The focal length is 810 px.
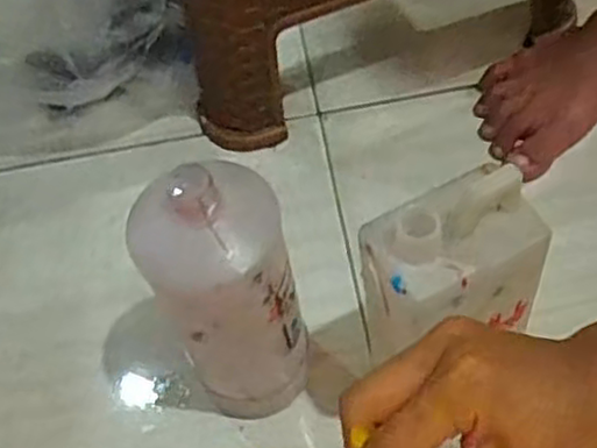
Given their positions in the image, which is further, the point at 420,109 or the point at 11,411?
the point at 420,109

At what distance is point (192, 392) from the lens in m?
0.605

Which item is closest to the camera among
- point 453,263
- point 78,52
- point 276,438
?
point 453,263

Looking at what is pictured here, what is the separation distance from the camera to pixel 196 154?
0.720 m

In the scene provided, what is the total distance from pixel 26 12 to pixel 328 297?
1.054 feet

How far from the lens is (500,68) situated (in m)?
0.711

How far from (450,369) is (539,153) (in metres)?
0.411

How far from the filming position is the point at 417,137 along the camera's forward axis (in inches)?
27.93

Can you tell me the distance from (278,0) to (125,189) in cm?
21.2

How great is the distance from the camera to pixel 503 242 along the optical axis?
428 millimetres

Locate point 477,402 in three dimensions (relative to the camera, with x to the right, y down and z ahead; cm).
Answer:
(6.9, 6.8, 30.8)

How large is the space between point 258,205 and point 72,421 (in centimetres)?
25.5

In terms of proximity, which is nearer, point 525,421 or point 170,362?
point 525,421

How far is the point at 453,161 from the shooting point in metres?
0.695

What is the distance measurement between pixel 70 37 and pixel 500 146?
0.362 m

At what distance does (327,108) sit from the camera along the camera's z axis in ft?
2.409

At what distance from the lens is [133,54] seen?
66.7 centimetres

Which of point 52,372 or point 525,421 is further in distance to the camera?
point 52,372

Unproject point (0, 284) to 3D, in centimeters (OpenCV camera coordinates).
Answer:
(-24.0, 4.9, 68.1)

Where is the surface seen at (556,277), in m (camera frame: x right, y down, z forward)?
(0.199, 0.041, 0.615)

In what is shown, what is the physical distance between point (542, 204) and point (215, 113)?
29.1 cm

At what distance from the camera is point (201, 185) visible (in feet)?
1.383

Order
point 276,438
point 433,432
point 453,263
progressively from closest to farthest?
point 433,432
point 453,263
point 276,438
